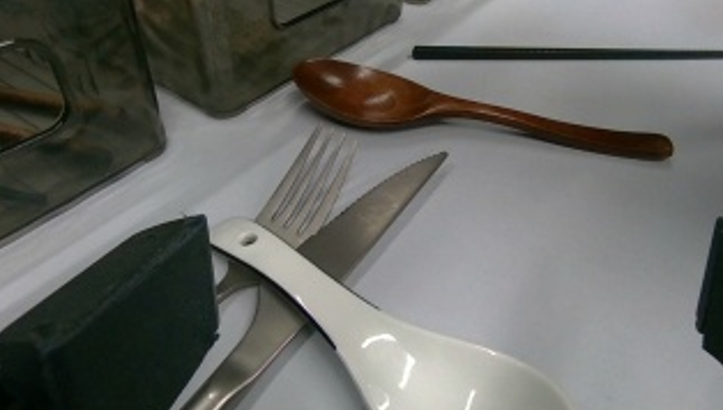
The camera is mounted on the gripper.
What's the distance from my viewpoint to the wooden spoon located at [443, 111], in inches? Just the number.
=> 9.1
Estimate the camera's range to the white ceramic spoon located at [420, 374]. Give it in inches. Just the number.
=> 5.5
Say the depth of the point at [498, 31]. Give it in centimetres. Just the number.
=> 31.2
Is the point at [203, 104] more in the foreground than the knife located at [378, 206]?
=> No
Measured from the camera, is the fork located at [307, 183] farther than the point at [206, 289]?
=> Yes
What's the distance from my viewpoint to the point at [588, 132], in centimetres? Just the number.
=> 23.1
